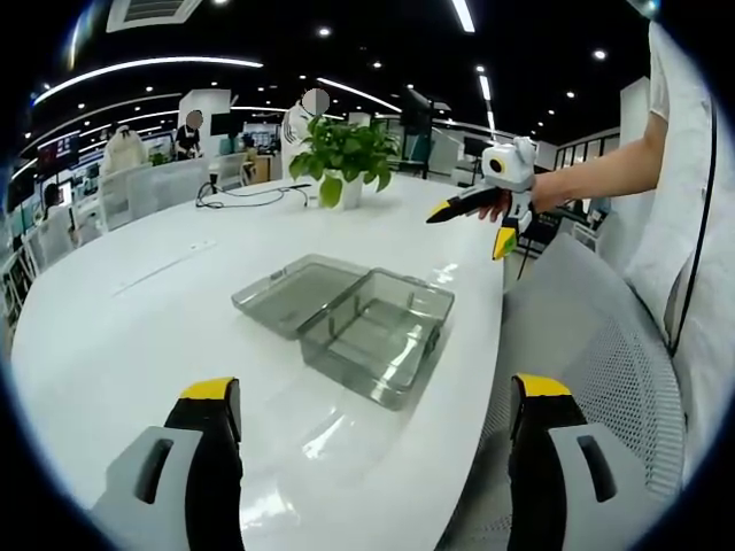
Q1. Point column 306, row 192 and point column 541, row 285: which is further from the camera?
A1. point column 306, row 192

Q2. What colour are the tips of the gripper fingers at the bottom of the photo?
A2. The tips of the gripper fingers are yellow.

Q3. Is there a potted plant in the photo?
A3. Yes, there is a potted plant in the photo.

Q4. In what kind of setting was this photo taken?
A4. The photo was taken in an indoor office-like space.

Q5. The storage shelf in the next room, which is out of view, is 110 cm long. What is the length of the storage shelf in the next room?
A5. 110 cm.

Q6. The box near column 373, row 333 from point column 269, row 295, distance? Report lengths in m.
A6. 0.139 metres

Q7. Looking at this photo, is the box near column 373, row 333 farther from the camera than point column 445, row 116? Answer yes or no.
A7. no

